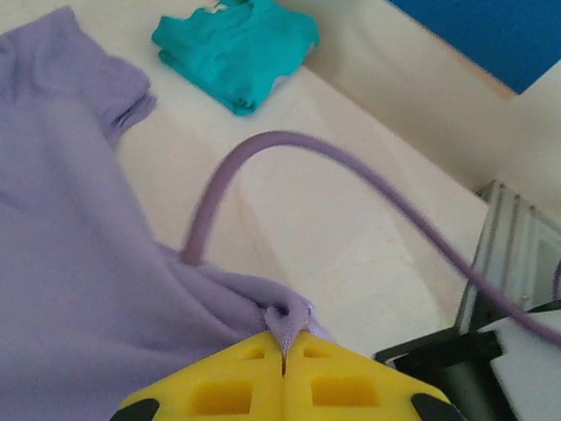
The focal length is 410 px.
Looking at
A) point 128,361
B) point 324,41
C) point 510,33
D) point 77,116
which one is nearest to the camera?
point 128,361

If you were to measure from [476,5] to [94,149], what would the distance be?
48.4 cm

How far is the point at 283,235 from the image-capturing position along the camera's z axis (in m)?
0.447

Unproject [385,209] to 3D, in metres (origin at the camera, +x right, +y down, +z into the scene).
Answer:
(0.135, -0.001, 0.523)

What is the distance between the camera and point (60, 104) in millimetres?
395

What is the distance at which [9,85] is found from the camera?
39.6 cm

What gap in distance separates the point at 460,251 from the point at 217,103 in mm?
371

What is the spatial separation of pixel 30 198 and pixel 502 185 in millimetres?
645

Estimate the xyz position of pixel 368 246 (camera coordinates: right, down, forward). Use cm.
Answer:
(10.5, 4.2, 48.3)

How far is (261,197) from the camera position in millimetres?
463

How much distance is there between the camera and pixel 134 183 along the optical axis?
414 millimetres

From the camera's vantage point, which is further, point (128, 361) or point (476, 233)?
point (476, 233)

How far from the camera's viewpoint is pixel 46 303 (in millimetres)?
299

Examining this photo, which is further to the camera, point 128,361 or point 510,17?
point 510,17

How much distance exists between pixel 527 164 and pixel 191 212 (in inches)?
19.79

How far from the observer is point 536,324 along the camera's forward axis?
185 millimetres

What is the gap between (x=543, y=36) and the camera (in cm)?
49.0
